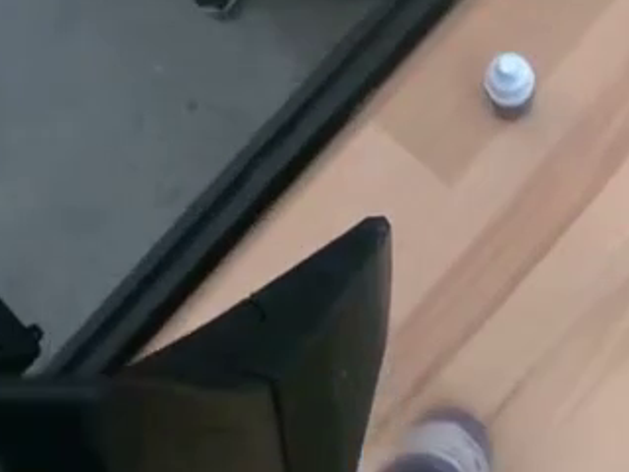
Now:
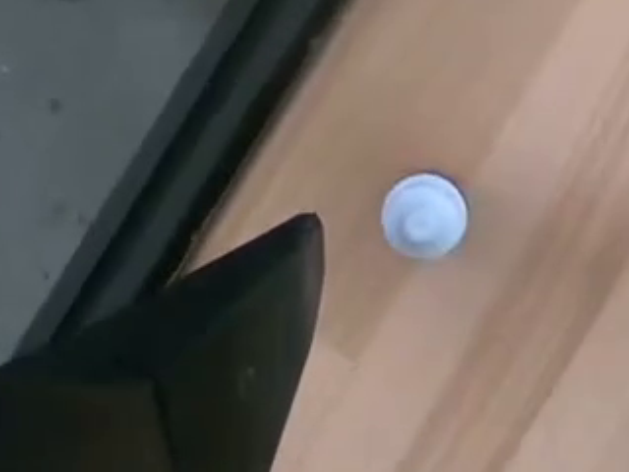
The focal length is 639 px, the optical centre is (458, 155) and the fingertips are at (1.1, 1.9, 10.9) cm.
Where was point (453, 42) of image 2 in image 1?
[540, 5]
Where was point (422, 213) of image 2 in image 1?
[511, 73]
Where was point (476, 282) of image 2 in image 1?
[531, 148]
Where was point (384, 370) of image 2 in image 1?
[465, 192]
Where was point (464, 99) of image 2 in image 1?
[544, 37]
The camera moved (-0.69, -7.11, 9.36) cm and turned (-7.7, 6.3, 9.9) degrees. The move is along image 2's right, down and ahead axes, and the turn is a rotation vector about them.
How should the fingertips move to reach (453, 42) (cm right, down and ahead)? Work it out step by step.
Same point in image 1: (540, 5)
Lens distortion: small
Corrected for the turn = (540, 5) rotated by (7.7, -6.3, -9.9) degrees = (436, -94)
Parallax in y = -94 - 42 = -136 px
Pixels from centre = -94 - 155 = -249 px
Depth = (focal length * move down - pixels from centre * move ahead) / parallax = (639 * (-7.11) - (-249) * 9.36) / (-136) = (-4543.29 - (-2330.64)) / (-136) = -2212.65 / (-136) = 16.3 cm
Right of the camera = (x - centre x) * depth / focal length = (453 - 458) * 16.3 / 639 = -0.1 cm
Down from the camera = (y - centre y) * depth / focal length = (42 - 155) * 16.3 / 639 = -2.9 cm
Offset = (right, down, depth) - fingertips = (-0.1, -2.9, 16.3) - (1.1, 1.9, 10.9) = (-1.2, -4.8, 5.4) cm
If I closed now, would that point be between the fingertips? no
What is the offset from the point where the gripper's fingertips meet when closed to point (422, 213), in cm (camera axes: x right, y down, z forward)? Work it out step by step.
Same point in image 1: (511, 73)
Lens distortion: small
Corrected for the turn = (511, 73) rotated by (7.7, -6.3, -9.9) degrees = (419, -18)
Parallax in y = -18 - 213 = -231 px
Pixels from centre = -18 - 155 = -173 px
Depth = (focal length * move down - pixels from centre * move ahead) / parallax = (639 * (-7.11) - (-173) * 9.36) / (-231) = (-4543.29 - (-1619.28)) / (-231) = -2924.01 / (-231) = 12.7 cm
Right of the camera = (x - centre x) * depth / focal length = (422 - 458) * 12.7 / 639 = -0.7 cm
Down from the camera = (y - centre y) * depth / focal length = (213 - 155) * 12.7 / 639 = 1.2 cm
Offset = (right, down, depth) - fingertips = (-0.7, 1.2, 12.7) - (1.1, 1.9, 10.9) = (-1.8, -0.7, 1.8) cm
If I closed now, would that point be between the fingertips? no
